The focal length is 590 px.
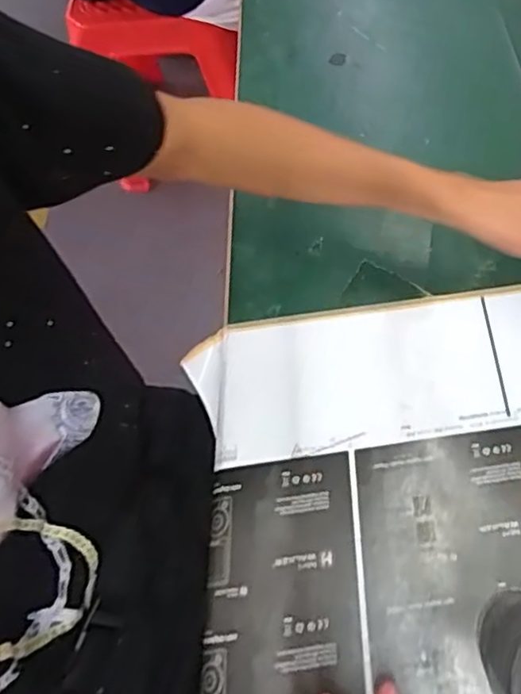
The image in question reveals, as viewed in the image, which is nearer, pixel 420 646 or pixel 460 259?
pixel 420 646

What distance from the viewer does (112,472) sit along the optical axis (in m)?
0.52

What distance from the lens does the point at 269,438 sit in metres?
0.53

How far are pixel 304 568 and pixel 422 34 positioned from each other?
57.2 cm

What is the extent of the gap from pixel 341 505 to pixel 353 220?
25.3 cm

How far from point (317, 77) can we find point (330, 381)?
37.9 cm

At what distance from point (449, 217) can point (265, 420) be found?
0.744 feet

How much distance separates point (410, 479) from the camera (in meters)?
0.49

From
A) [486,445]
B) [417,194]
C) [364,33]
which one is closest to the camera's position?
[417,194]

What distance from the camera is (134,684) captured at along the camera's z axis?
0.53 metres

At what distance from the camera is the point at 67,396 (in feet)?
1.45

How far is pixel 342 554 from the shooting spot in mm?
486

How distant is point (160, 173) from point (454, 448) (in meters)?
0.33

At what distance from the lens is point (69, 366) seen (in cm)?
43.2

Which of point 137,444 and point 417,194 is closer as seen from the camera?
point 417,194

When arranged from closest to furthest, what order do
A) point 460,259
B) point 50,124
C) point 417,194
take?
point 50,124 < point 417,194 < point 460,259

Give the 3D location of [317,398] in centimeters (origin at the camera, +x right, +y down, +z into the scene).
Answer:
(5.3, 3.8, 53.1)

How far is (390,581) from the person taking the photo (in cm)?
47.1

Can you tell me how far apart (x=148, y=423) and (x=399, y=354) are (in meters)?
0.21

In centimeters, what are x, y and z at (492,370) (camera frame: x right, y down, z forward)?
(19.8, 2.1, 49.7)

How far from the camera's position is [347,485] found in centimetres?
50.1

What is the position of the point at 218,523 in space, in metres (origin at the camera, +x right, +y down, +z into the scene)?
(-0.022, 0.121, 0.517)

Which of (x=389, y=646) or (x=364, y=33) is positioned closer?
(x=389, y=646)
